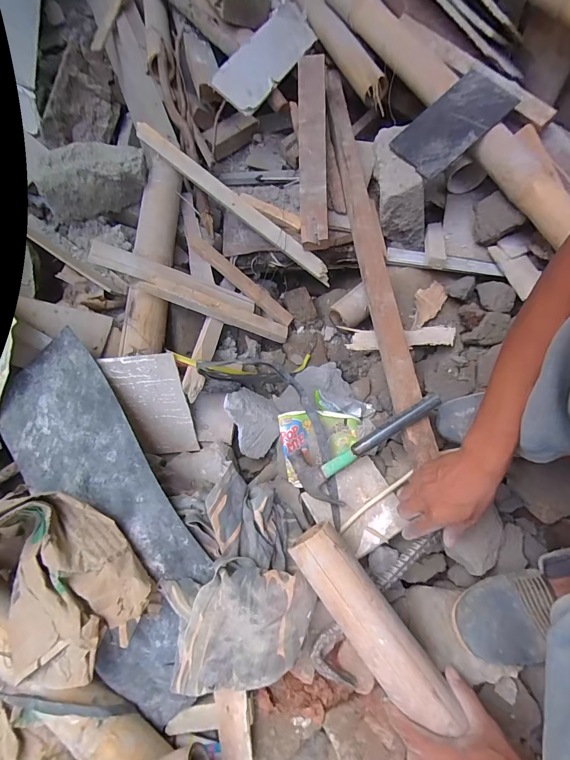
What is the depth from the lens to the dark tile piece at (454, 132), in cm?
61.7
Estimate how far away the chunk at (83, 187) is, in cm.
70.1
